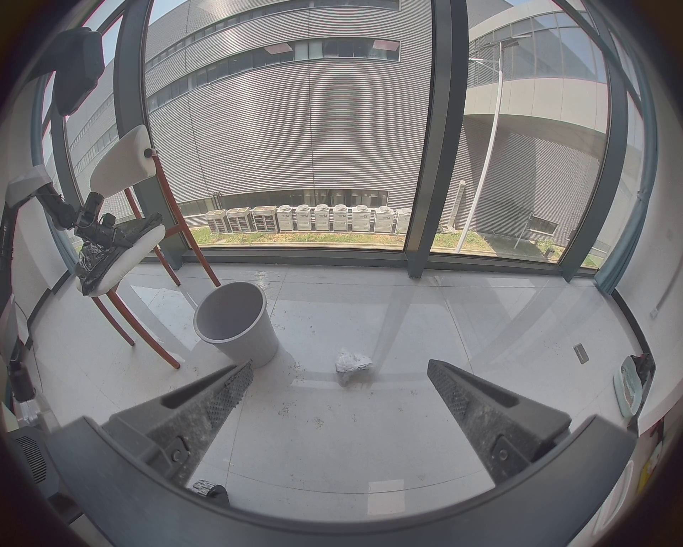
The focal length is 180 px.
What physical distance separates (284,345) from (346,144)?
86.0cm

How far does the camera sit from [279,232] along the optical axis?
38.93 inches

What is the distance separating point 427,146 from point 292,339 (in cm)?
97.2

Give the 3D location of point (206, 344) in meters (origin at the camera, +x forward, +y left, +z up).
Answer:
(0.629, 0.544, -0.288)

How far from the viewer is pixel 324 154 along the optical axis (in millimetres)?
729

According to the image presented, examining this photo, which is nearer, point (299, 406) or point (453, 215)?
point (299, 406)

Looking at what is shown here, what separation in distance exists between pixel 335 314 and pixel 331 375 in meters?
0.255

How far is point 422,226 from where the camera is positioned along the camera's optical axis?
2.555 feet

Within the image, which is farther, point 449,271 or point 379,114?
point 449,271

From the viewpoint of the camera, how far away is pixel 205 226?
972mm

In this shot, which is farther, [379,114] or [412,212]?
[412,212]

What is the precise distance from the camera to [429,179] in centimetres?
67.3

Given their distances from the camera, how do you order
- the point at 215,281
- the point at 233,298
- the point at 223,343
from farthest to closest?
the point at 215,281 > the point at 233,298 > the point at 223,343

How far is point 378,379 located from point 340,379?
128mm

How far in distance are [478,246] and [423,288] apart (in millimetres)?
504

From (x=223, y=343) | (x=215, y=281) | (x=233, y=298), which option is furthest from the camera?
(x=215, y=281)

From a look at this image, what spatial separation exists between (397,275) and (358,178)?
0.520 metres

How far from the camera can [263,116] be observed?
2.016 feet

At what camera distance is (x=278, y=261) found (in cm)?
100.7

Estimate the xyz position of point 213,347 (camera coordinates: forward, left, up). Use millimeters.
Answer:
(625, 508, -292)

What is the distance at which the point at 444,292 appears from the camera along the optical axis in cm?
85.7

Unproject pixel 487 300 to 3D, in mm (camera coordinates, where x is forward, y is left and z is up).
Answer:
(805, -773, -135)

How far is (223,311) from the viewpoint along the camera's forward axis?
1.880 feet
